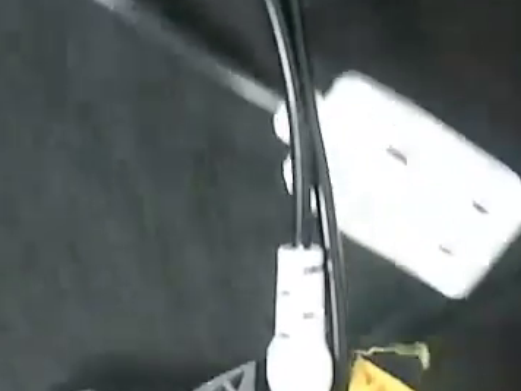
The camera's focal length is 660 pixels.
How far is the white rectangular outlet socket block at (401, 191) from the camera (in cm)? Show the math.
Physical size: about 3.3 cm
Edge pixels: (365, 247), (446, 125)
Size in the image = sqrt((446 - 365)^2 + (247 - 125)^2) = 146 px
Distance from the camera = focal length * physical size / size in the image = 660 * 3.3 / 146 = 14.9 cm
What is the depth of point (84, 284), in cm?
18.0
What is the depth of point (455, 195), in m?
0.150
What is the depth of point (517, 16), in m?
0.148
